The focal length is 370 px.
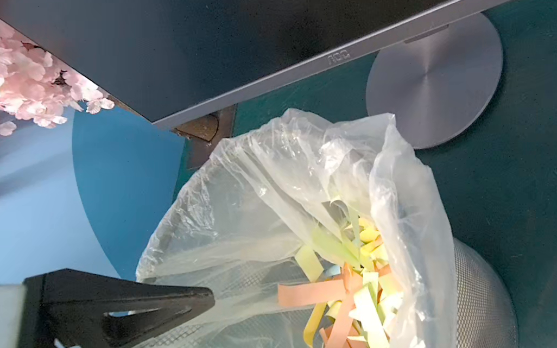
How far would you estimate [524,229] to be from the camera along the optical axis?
1.109 ft

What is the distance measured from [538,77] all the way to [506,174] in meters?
0.11

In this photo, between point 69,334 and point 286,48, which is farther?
point 286,48

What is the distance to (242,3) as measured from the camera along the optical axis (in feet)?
1.04

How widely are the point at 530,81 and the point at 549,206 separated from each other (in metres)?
0.14

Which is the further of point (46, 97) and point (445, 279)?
point (46, 97)

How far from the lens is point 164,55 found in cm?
40.5

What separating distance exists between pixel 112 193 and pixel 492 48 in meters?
0.76

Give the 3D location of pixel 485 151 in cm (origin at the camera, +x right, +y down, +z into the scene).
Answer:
(24.5, -2.6, 39.2)

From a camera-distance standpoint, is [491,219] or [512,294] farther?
[491,219]

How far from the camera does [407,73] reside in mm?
496

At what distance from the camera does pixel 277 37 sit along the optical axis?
0.33 metres

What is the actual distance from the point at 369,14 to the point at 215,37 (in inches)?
5.86

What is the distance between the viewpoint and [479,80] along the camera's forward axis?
1.355 ft

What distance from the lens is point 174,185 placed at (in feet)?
3.06

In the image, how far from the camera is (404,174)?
0.17 metres

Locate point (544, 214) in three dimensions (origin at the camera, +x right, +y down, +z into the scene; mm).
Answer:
(276, 39, 327)

